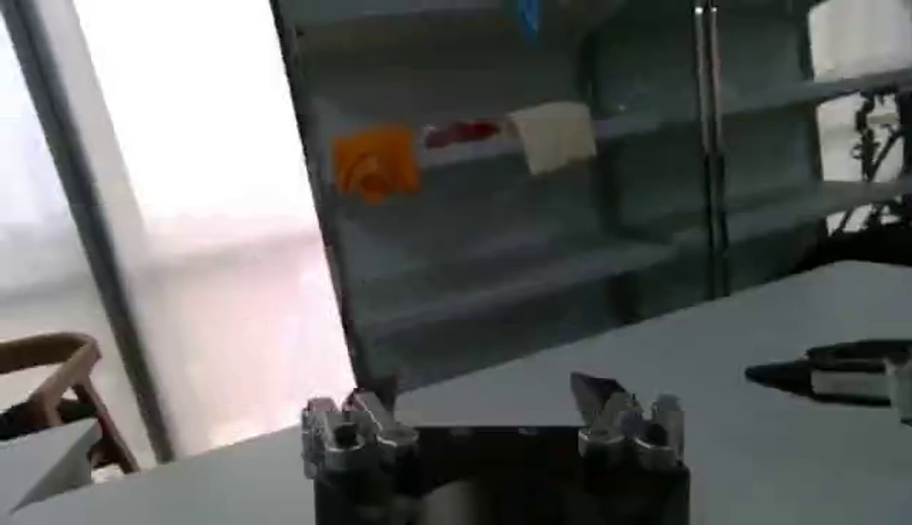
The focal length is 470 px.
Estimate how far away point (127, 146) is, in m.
1.439
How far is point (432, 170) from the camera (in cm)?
145.9
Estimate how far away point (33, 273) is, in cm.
144.0
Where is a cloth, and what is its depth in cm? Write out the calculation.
Pixel: (552, 124)
Edge pixels: (546, 104), (566, 164)
Size in pixels = sqrt((566 - 546)^2 + (164 - 104)^2) = 63 px
Actual size: about 15.4 cm
Depth = focal length * actual size / size in pixels = 470 * 15.4 / 63 = 114.9 cm
